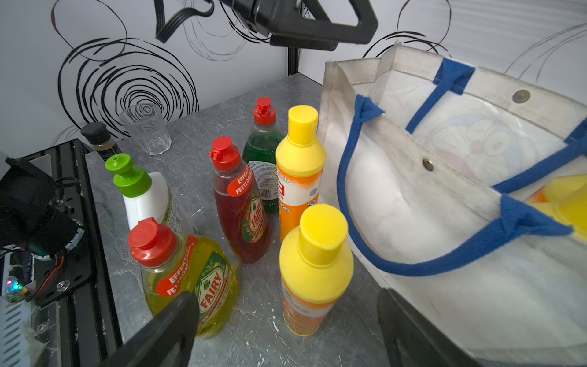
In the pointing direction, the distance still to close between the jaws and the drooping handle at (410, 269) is 0.10 m.
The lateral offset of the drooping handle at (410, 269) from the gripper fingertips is 0.13 m right.
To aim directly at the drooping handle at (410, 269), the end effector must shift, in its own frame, down.
